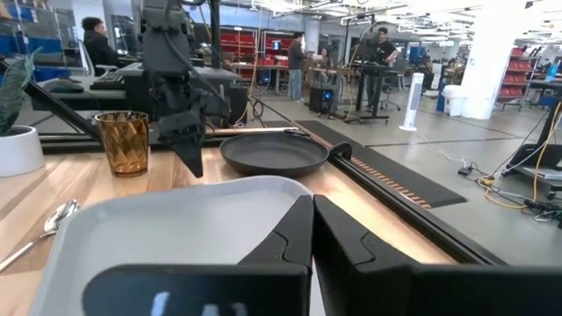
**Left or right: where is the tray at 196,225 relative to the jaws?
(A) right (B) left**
(B)

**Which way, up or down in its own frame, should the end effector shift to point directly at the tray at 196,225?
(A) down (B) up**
(A)

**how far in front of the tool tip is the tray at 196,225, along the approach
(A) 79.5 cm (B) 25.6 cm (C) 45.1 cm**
(B)

